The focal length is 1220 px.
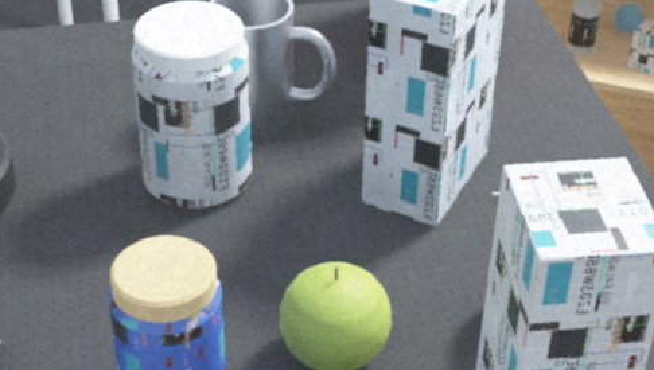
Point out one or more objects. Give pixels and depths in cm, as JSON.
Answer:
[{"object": "jar", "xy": [170, 350], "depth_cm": 65.4}, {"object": "box", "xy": [565, 330], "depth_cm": 60.5}, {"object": "mug", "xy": [273, 54], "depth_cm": 94.8}]

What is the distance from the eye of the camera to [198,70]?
836 millimetres

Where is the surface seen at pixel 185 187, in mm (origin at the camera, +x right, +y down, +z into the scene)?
(-104, 2, 893)

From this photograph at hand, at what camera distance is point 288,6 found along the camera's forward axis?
962 millimetres

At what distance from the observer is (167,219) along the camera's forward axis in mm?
902

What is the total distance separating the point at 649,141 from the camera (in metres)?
2.499

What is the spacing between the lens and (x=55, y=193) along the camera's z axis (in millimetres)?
925

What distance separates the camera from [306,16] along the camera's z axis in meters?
1.137

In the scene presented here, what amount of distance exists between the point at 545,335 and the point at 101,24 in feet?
2.107

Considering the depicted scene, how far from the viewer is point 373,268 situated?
86.4cm

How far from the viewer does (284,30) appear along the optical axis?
0.944 metres

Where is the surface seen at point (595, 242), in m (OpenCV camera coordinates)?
(0.128, 0.028, 0.583)
